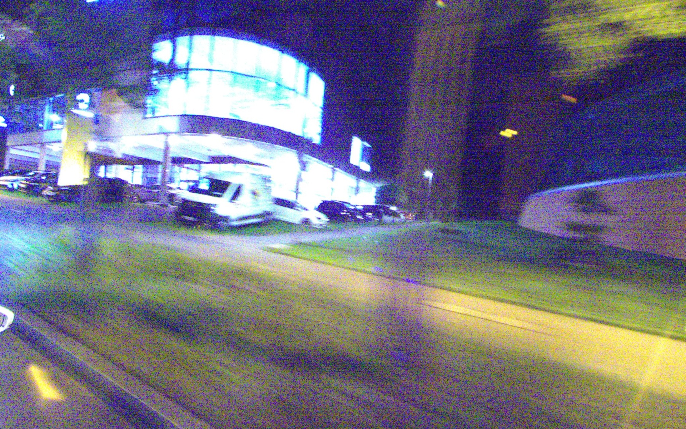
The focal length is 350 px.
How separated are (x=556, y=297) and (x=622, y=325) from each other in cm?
143

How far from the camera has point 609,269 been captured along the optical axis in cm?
1035

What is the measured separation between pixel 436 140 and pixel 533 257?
10.7m

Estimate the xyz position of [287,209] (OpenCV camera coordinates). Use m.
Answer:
(-3.28, -0.83, 20.24)

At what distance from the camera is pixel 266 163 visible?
32377 millimetres

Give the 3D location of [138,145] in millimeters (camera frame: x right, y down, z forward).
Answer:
(-17955, -6606, 30742)

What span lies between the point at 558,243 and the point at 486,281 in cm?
978

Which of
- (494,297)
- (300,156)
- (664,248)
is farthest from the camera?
(300,156)

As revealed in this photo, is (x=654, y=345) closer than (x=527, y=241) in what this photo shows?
Yes

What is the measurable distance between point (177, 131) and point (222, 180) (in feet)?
32.0

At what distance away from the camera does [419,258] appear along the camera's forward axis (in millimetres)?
2914

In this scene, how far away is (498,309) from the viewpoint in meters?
6.48

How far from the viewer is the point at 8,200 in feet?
59.7

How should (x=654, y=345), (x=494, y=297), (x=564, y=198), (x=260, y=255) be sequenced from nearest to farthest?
(x=654, y=345)
(x=494, y=297)
(x=260, y=255)
(x=564, y=198)

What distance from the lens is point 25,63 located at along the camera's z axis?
5445 millimetres

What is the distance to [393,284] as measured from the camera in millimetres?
7624

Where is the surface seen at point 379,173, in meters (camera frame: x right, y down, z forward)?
(4.18, -5.70, 41.69)

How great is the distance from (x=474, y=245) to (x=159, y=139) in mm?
25022

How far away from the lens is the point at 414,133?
303cm

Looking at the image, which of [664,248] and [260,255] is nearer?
[260,255]

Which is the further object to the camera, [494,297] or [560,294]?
[560,294]

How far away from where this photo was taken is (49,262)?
18.6 ft

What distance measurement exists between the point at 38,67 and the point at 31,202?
17.1m
